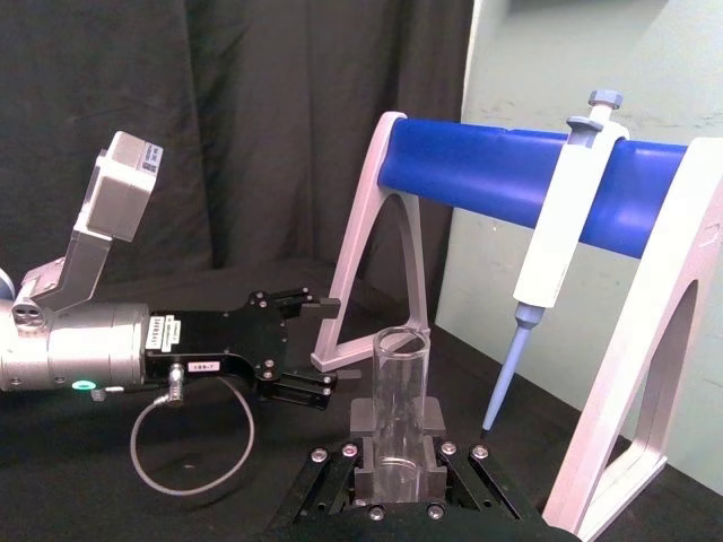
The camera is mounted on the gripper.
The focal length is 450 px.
(1) For this image, determine the depth of the test tube near (398, 385).
Solution: In this image, the depth of the test tube near (398, 385) is roughly 0.136m.
(2) Say how far point (40, 255) is from the test tube near (398, 385).
Solution: The distance of point (40, 255) from the test tube near (398, 385) is about 0.665m.
(3) What is the depth value of point (40, 255)?
Solution: The camera's distance to point (40, 255) comes out to 0.615m.
(4) does the camera sit more than 0.5m from point (642, 178)
Return a boolean.
Solution: false
(5) Estimate the camera's range to point (592, 482).
Solution: The distance from the camera to point (592, 482) is 0.275m.
(6) Camera distance of point (551, 352)?
Solution: Seen from the camera, point (551, 352) lies at a depth of 0.822m.
